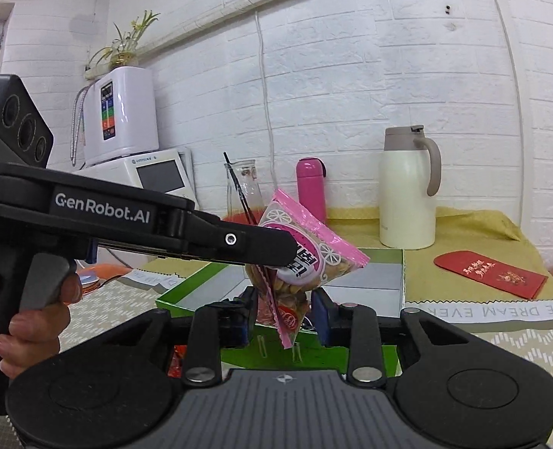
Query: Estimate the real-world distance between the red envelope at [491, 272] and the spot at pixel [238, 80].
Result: approx 0.785 m
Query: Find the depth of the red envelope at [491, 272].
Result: I'd say 0.385 m.
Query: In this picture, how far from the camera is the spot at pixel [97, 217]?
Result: 0.080 m, roughly.
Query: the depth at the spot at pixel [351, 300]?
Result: Maybe 0.395 m.
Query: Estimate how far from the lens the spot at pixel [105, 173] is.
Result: It's about 0.748 m away.
